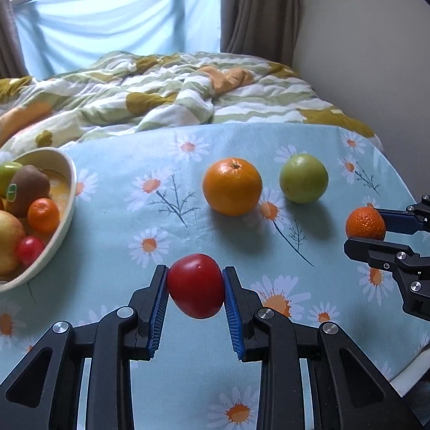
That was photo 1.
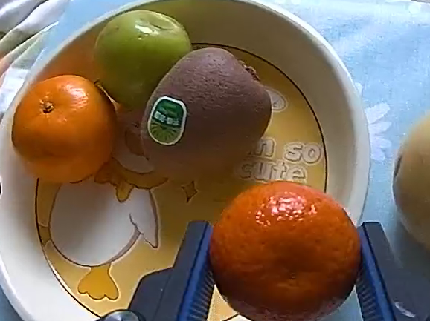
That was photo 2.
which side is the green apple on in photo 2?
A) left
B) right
A
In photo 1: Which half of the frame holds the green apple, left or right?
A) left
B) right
B
